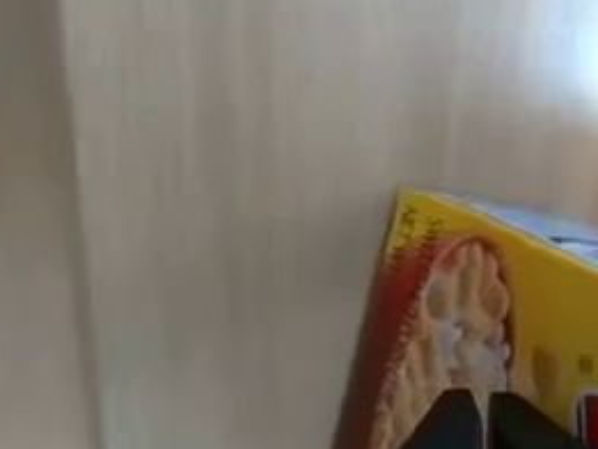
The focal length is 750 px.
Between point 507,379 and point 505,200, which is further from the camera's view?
point 505,200

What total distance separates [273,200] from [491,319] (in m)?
0.041

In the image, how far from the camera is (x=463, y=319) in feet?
0.392

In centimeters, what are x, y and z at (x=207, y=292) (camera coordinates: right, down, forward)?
(-1.4, 1.1, 12.6)

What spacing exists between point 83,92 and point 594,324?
77mm

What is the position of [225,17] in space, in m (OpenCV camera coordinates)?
(-0.010, -0.030, 0.115)

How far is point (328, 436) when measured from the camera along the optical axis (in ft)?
0.479

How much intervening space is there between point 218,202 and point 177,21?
2.7cm

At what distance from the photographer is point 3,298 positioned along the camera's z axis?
15.7cm

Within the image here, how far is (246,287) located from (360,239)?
0.075ft

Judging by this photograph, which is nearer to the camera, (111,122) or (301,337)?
(111,122)

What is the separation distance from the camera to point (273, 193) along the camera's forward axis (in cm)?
12.6

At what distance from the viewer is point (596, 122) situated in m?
0.154

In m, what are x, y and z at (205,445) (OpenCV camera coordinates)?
(-0.016, 0.040, 0.134)

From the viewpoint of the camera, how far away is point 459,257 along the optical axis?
0.121 meters

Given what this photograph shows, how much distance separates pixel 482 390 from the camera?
114mm

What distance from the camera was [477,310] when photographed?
0.384 feet

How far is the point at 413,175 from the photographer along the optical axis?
137 mm

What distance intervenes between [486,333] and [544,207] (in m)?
0.050

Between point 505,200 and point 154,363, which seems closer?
point 154,363

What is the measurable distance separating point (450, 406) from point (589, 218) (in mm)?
86
